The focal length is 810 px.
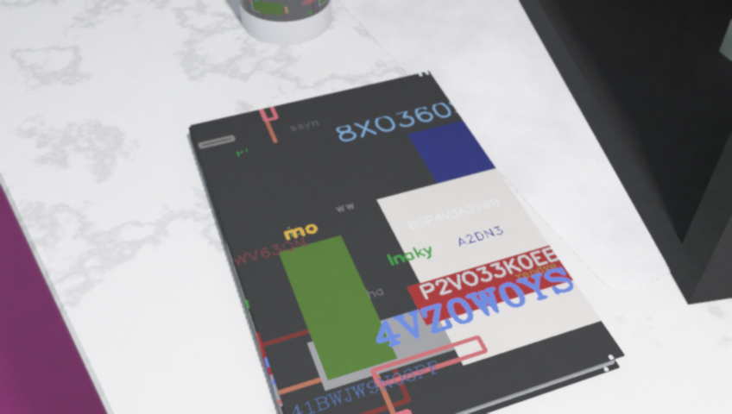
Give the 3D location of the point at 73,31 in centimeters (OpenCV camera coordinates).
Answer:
(-16.5, -9.9, 45.8)

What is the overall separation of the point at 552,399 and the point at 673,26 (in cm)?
23.5

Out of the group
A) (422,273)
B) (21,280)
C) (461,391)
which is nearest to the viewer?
(461,391)

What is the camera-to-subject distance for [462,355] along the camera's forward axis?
299 mm

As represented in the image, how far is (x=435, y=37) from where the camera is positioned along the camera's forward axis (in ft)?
1.49

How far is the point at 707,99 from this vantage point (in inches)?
15.33

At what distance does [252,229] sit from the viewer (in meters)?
0.34

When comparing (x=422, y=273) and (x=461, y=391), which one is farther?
(x=422, y=273)

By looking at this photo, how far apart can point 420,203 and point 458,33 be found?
0.474 ft

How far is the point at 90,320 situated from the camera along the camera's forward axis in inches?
12.65

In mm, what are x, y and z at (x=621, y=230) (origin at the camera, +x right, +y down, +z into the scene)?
(112, 10, 354)

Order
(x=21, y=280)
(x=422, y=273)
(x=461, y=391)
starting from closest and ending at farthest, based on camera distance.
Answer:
1. (x=461, y=391)
2. (x=422, y=273)
3. (x=21, y=280)

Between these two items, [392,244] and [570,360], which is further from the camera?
[392,244]

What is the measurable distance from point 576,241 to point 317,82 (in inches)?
6.33

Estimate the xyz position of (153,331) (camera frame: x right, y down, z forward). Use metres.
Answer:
(-0.083, 0.049, 0.318)

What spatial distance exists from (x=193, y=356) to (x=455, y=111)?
0.17 metres

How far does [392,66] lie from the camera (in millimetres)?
436

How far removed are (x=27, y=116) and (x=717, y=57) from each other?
0.35 meters

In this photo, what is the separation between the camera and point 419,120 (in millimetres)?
391

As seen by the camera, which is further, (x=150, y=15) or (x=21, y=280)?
(x=21, y=280)

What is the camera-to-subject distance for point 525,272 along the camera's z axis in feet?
1.07

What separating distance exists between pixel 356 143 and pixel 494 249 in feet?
0.28

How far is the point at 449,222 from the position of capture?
0.34 meters
